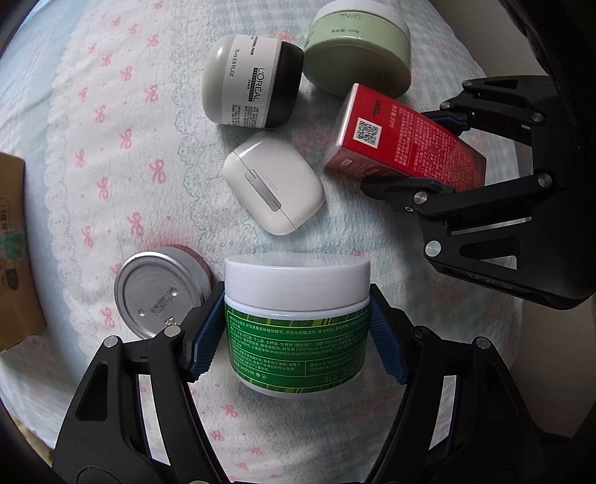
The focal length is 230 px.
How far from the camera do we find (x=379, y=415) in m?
0.139

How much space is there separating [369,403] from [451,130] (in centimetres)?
19.9

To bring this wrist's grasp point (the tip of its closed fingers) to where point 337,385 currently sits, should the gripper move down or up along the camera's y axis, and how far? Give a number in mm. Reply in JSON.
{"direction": "down", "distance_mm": 33}

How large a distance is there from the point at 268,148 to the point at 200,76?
7.9 centimetres

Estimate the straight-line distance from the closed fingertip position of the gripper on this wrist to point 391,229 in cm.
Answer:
7.0

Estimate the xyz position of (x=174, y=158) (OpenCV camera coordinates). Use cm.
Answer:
(-7.4, -4.2, 11.9)

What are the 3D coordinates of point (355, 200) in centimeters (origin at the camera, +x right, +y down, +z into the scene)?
(3.4, -1.7, 13.5)

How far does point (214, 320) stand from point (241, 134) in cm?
10.2

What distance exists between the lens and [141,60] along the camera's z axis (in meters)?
0.107

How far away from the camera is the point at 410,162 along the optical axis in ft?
0.314

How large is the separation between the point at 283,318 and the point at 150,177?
112 mm

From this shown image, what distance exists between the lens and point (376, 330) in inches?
3.56

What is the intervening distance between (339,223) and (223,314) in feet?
0.266

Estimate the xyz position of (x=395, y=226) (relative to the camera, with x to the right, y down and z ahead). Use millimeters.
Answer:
(63, -1, 140)

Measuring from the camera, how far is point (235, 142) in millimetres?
125

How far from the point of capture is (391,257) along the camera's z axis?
0.140m

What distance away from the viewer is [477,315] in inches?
6.32

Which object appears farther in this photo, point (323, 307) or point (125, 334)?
point (125, 334)

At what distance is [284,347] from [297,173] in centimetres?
8.4

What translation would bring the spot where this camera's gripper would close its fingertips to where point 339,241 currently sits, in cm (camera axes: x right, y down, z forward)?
(2.4, -2.7, 0.3)

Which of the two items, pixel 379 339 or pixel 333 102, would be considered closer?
pixel 379 339

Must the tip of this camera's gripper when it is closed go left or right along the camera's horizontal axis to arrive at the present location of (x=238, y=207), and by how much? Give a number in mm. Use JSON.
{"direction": "left", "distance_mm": 34}

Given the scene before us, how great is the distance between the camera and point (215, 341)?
0.085 meters

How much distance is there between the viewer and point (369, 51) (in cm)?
8.0

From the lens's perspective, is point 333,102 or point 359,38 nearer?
point 359,38
